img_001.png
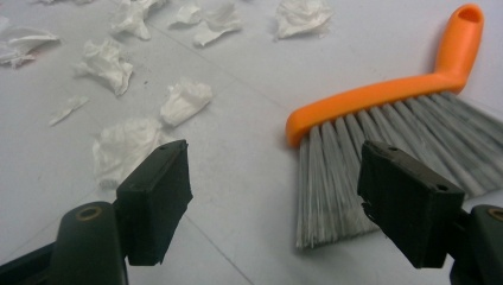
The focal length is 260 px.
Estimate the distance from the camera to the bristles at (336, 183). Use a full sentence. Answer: In this image, the depth of the bristles at (336, 183) is roughly 12.8 centimetres.
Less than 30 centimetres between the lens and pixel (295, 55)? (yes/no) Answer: yes
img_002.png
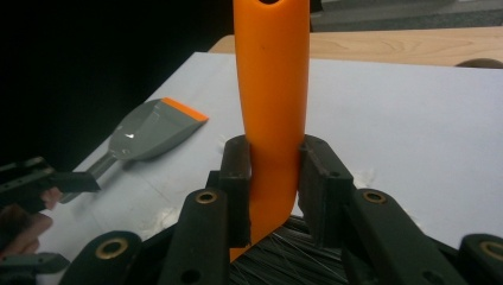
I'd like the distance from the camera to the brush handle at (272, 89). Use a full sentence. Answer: The distance from the camera to the brush handle at (272, 89) comes out to 8.4 centimetres.
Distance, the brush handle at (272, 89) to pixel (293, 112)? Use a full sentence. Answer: The estimated distance from pixel (293, 112) to the brush handle at (272, 89) is 1.1 centimetres.
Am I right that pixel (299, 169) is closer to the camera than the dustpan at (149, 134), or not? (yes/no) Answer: yes
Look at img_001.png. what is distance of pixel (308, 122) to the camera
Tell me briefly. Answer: Pixel (308, 122) has a depth from the camera of 14.6 centimetres.
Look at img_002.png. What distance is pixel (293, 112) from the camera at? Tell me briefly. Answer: Pixel (293, 112) has a depth from the camera of 8.9 centimetres.
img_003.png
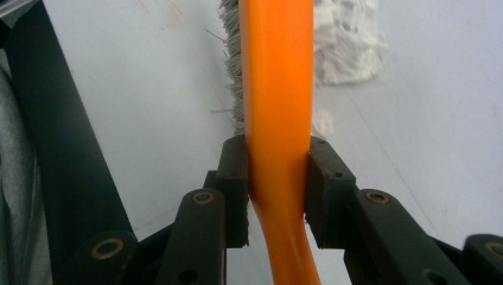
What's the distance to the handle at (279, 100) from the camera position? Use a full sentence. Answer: From the look of it, the handle at (279, 100) is 8.5 centimetres from the camera.
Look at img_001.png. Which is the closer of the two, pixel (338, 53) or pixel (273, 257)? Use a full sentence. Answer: In the comparison between pixel (338, 53) and pixel (273, 257), the closer to the camera is pixel (273, 257).
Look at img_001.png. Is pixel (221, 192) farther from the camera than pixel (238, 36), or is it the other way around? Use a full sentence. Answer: Comparing pixel (238, 36) and pixel (221, 192), the more distant object is pixel (238, 36).
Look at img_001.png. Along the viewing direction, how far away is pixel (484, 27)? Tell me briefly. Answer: The camera is separated from pixel (484, 27) by 21.6 centimetres.
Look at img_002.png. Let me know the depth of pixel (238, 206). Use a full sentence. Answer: From the look of it, pixel (238, 206) is 7.6 centimetres from the camera.
